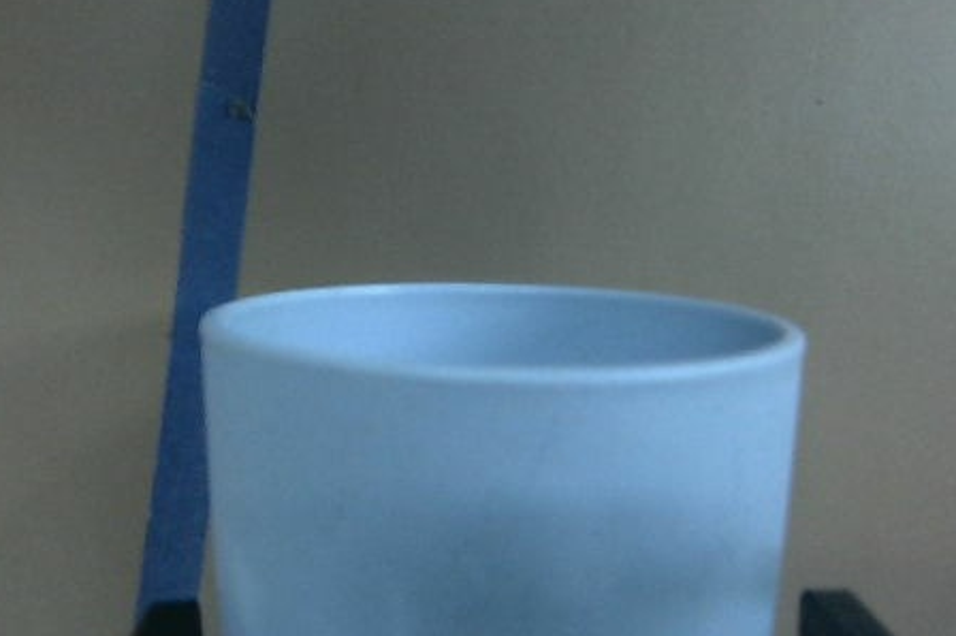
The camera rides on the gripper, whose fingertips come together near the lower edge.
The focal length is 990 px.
The cup at (498, 500) lies roughly 0.041 metres from the fingertips.
